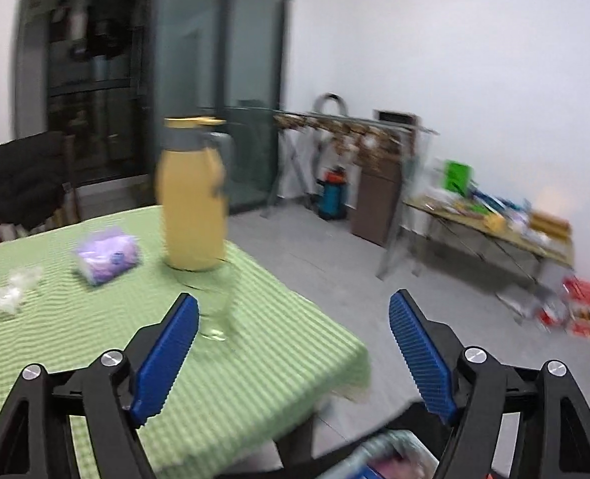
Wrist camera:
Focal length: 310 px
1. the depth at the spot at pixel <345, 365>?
43.1 centimeters
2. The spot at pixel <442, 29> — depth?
169.0 centimeters
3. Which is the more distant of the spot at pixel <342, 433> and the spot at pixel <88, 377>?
the spot at pixel <342, 433>
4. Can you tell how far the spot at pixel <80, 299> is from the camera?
47.5 centimeters
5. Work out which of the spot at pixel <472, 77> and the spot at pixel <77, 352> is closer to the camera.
the spot at pixel <77, 352>
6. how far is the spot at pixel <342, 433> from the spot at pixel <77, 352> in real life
95.7 centimeters
